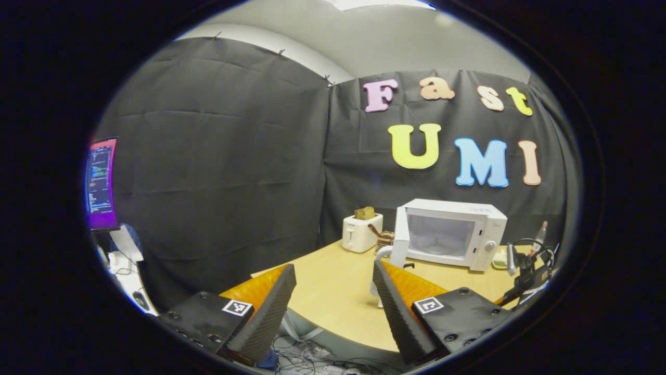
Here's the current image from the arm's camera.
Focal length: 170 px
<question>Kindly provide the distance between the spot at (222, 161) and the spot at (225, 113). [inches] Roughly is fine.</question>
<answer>The distance is about 12 inches.</answer>
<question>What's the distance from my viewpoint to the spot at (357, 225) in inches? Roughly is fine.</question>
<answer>The spot at (357, 225) sits about 29 inches away.</answer>
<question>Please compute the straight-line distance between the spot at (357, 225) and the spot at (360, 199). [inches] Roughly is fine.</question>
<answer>Around 17 inches, point to point.</answer>
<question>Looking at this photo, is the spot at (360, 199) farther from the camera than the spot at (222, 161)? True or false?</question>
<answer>true</answer>
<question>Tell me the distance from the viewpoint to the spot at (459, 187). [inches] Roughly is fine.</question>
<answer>It's about 31 inches away.</answer>
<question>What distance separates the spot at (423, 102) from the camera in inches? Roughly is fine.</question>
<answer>It's 34 inches away.</answer>
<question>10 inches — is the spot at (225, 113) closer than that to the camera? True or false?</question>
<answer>false</answer>
